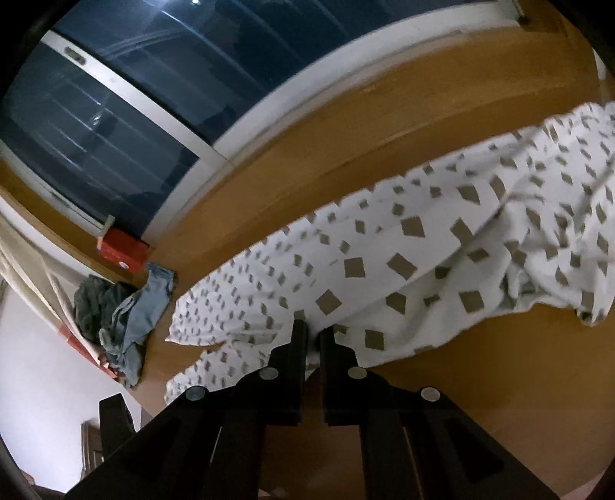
Of the pair the spot at (x=104, y=261) and the spot at (x=150, y=360), the one farther out is the spot at (x=104, y=261).
The straight-line distance between the spot at (x=458, y=310) and the spot at (x=433, y=167) is 6.4 inches.
From the spot at (x=245, y=112) to the spot at (x=241, y=340) it is 15.6 inches.
